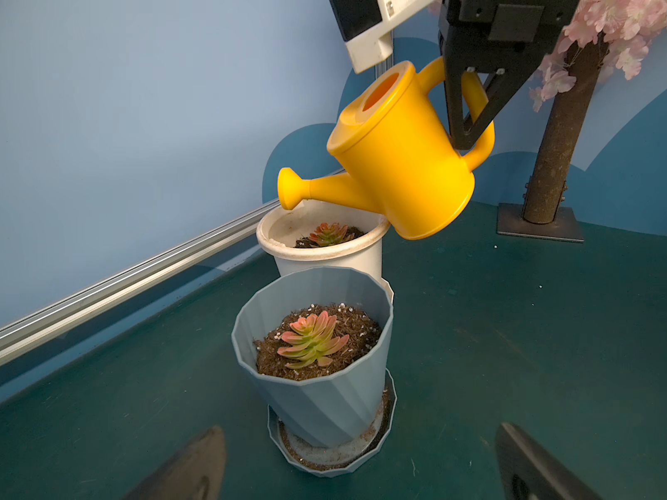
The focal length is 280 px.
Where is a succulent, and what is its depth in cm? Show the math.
Pixel: (314, 342)
Opposite edges: (289, 358), (334, 327)
Apparent span = sqrt((334 - 289)^2 + (358 - 327)^2) = 55 px
Real span ≈ 4.6 cm
Distance = focal length * real span / apparent span = 280 * 4.6 / 55 = 23.4 cm
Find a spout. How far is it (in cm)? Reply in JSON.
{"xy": [337, 190], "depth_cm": 28.9}
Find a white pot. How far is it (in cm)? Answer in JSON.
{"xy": [284, 226], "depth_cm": 38.2}
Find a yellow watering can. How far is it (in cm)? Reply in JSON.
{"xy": [409, 178], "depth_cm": 23.2}
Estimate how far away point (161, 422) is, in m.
0.308
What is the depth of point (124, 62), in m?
0.356
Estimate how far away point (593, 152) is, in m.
0.538
